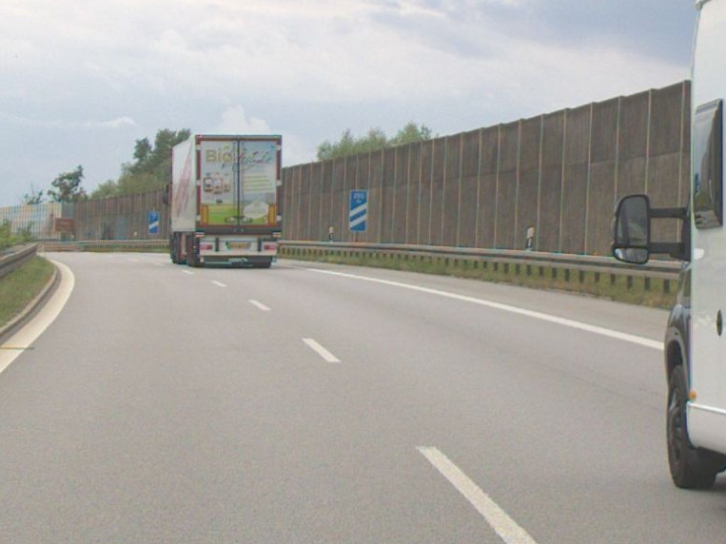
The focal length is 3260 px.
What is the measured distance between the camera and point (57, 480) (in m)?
17.8

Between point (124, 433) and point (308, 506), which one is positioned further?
point (124, 433)

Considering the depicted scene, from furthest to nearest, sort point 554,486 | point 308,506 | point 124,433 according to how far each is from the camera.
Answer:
point 124,433
point 554,486
point 308,506

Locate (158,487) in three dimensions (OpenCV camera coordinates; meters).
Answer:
(-1.09, 1.15, 17.43)

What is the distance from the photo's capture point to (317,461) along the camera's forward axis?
19.2m

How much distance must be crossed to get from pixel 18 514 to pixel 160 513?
699mm

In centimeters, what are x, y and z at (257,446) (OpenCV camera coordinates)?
(-67, 109, 2056)

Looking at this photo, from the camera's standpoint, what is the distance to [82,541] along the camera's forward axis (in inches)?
577

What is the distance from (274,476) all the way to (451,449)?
2.06 metres

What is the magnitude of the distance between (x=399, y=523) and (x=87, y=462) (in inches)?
153

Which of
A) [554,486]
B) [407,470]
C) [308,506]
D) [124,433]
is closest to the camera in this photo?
[308,506]

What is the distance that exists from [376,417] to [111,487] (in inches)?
238

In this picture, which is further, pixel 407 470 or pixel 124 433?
pixel 124 433

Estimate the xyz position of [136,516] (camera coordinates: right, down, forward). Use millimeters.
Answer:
(-1099, 1182, 15814)

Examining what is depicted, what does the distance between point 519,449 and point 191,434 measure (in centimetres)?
257

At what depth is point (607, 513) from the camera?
53.4 ft

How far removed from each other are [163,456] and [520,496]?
3.20m

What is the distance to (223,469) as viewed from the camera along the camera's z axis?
61.5ft

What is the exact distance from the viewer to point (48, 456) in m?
19.5

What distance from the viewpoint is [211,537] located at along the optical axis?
49.0ft

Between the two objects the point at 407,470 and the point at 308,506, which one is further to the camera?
the point at 407,470

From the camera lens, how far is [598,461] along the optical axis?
1947cm

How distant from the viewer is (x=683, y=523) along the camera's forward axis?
1564 cm
